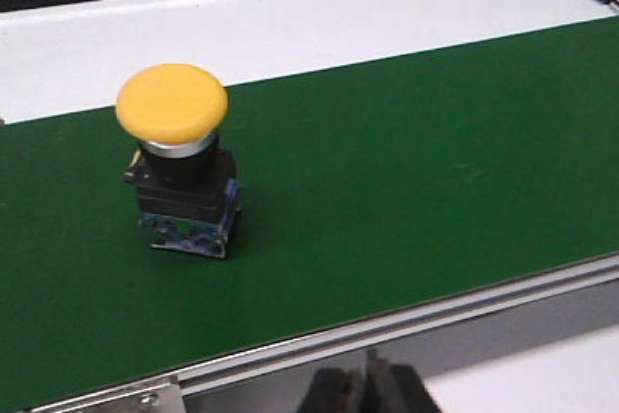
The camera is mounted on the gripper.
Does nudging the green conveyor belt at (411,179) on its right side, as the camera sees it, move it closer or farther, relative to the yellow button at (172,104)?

closer

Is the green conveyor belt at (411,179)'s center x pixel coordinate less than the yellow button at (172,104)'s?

no

